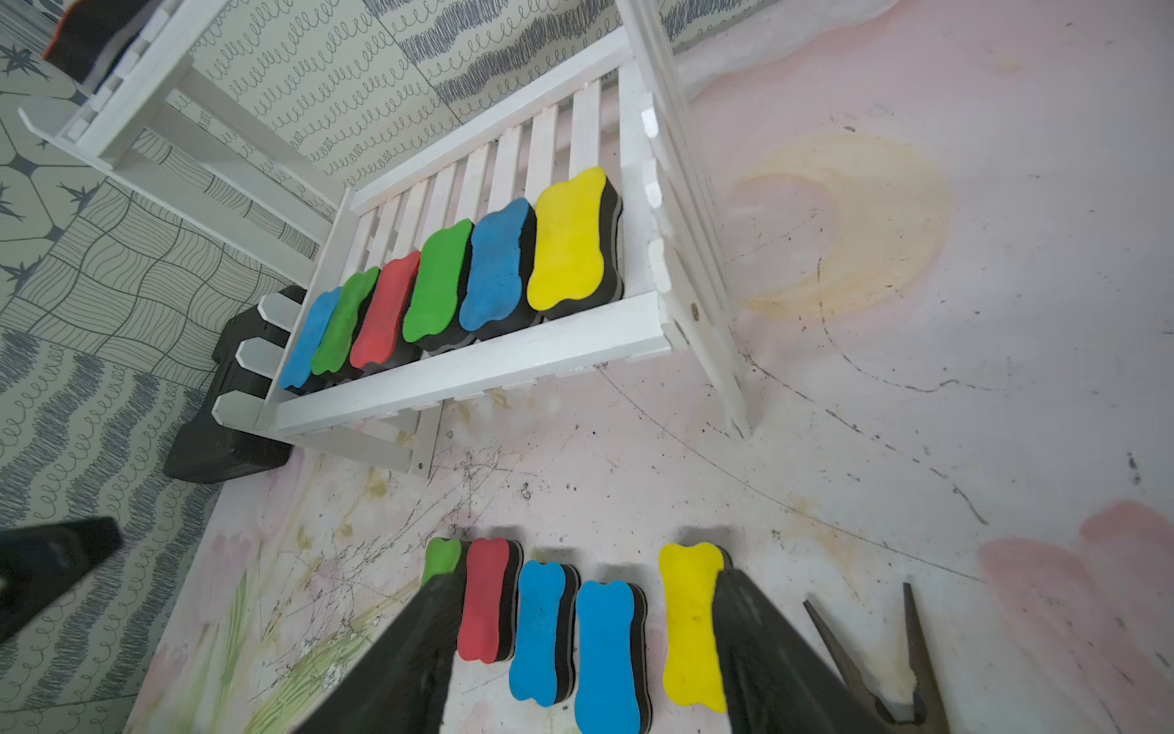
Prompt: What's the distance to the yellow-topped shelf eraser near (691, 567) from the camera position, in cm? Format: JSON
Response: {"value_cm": 23}

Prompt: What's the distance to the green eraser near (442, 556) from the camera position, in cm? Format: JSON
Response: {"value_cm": 32}

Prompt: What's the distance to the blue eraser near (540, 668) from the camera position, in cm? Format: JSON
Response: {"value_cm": 25}

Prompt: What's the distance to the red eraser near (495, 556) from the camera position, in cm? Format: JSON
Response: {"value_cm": 29}

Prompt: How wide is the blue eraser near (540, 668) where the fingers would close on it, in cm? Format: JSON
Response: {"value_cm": 4}

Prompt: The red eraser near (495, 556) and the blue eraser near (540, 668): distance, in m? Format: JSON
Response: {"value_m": 0.07}

